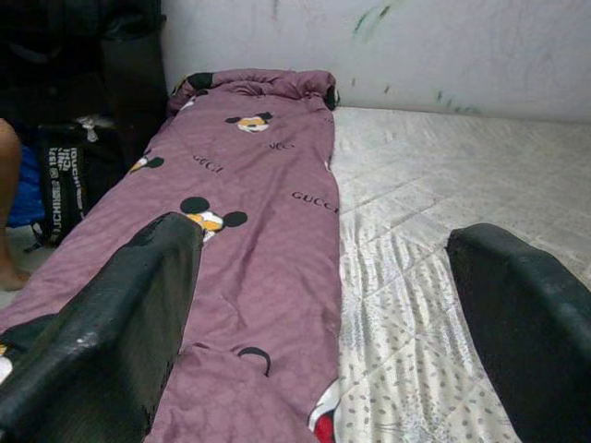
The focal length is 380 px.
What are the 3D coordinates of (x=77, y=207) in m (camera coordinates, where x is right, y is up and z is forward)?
(-0.674, 0.030, 1.167)

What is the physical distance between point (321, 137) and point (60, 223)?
855 mm

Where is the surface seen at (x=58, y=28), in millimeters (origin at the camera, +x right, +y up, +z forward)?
(-562, 449, 901)

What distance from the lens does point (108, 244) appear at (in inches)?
25.56

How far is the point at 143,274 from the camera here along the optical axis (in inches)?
2.61

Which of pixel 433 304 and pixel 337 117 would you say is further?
pixel 337 117

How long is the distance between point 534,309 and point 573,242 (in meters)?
0.845

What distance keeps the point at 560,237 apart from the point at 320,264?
19.97 inches

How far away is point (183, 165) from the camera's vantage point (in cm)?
88.2

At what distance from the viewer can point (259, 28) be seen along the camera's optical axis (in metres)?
1.257

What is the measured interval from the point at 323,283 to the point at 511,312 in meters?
0.511

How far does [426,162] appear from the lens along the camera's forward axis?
3.288ft

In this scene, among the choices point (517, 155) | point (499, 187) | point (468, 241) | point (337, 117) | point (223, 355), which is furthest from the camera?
point (337, 117)

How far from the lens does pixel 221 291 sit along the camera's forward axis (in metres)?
0.553

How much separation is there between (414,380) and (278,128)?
2.526 ft

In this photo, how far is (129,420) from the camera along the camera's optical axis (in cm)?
6.5

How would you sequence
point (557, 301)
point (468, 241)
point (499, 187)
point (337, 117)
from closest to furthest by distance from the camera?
point (557, 301)
point (468, 241)
point (499, 187)
point (337, 117)

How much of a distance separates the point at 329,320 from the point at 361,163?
558mm

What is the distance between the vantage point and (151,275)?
0.067 metres

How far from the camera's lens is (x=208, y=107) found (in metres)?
1.168

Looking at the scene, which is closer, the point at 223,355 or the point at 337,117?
the point at 223,355

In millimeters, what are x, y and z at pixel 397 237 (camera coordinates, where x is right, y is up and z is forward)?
(199, -40, 729)

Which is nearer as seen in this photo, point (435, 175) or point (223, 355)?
point (223, 355)
